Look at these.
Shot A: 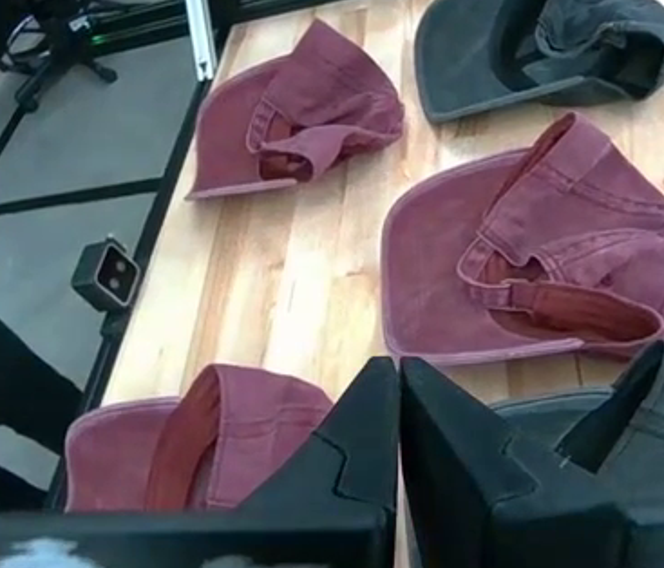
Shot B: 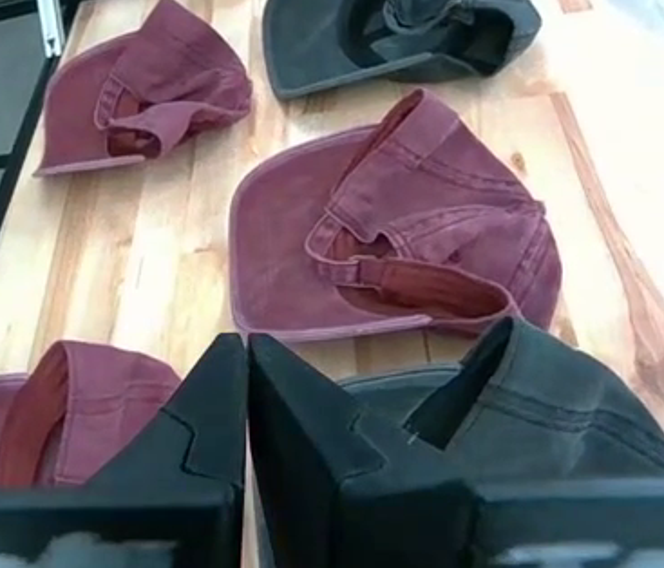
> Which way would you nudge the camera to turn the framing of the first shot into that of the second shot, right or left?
right
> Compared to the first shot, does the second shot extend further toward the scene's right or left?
right
